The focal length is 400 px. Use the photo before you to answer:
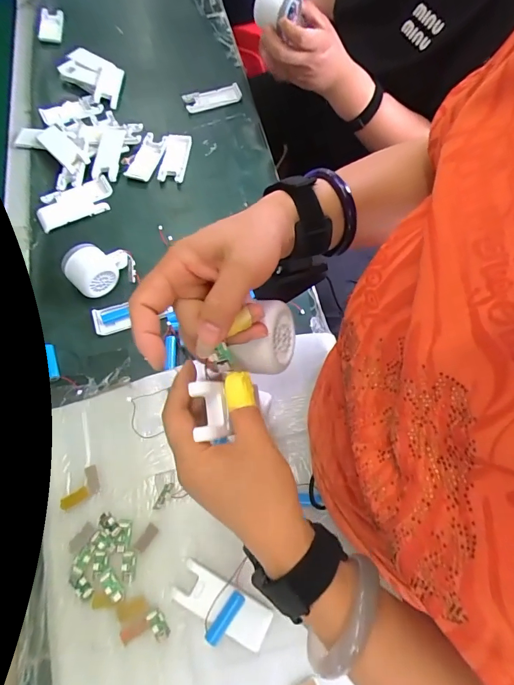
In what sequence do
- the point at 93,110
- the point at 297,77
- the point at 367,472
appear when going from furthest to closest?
1. the point at 93,110
2. the point at 297,77
3. the point at 367,472

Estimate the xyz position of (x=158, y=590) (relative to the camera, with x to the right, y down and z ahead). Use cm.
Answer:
(-10.3, 25.8, 41.9)

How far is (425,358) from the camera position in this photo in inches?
7.91

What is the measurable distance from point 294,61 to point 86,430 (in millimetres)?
600

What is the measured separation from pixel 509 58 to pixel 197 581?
18.92 inches

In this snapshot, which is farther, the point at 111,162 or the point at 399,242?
the point at 111,162

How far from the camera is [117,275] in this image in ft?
1.858

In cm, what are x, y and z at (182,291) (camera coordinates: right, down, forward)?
(-4.8, -3.3, 26.3)

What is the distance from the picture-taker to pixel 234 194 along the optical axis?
670 millimetres

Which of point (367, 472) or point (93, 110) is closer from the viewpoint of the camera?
point (367, 472)

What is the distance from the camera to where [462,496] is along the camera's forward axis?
196 mm

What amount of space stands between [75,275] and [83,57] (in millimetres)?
514

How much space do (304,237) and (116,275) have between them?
34.7 cm

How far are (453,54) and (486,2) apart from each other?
7.1cm

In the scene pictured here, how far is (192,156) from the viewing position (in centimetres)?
69.5

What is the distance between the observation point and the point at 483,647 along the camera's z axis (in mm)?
179

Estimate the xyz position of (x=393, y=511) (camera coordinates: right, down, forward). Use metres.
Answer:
(0.076, 0.094, 0.223)

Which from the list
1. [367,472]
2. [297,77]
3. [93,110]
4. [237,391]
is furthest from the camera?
[93,110]

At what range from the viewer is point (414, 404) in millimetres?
211

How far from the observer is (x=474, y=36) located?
0.648 meters

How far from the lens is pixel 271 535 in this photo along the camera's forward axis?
25.3 centimetres

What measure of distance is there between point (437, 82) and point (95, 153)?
60.1 centimetres

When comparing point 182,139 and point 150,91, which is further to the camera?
point 150,91
